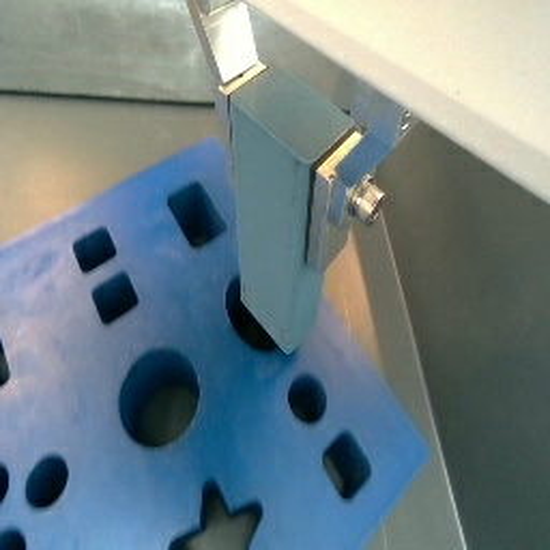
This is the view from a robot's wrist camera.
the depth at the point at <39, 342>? 18.9 cm
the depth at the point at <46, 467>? 17.0 cm
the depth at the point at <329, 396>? 19.6 cm
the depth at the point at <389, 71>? 7.2 cm
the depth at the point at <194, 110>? 35.9 cm
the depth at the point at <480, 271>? 22.9 cm
